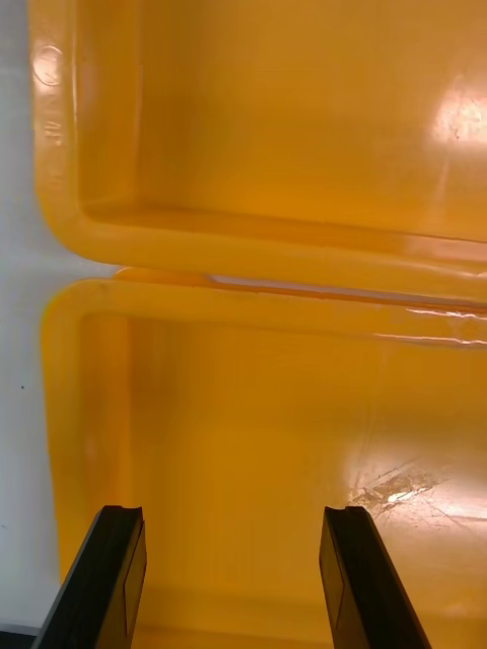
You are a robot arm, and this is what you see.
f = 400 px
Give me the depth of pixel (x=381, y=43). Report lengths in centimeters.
18 cm

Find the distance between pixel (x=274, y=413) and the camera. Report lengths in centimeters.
24 cm

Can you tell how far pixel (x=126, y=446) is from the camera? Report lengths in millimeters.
255 mm

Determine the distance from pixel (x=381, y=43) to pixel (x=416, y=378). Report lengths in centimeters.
17 cm

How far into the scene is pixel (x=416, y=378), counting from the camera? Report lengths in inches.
9 in

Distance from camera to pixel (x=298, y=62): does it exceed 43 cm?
No

